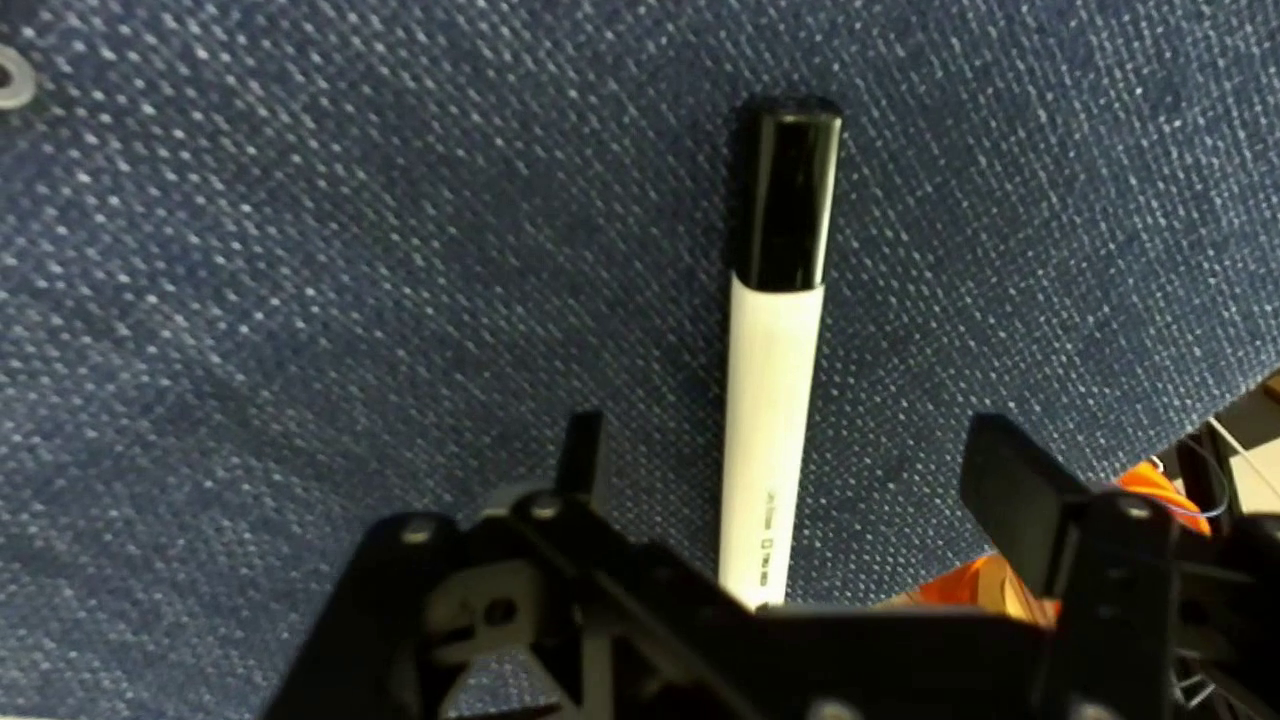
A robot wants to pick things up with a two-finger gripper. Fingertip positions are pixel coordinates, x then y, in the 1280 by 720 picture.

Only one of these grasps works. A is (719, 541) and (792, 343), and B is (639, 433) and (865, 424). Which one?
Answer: B

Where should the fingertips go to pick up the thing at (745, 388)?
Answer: [[678, 382], [838, 369]]

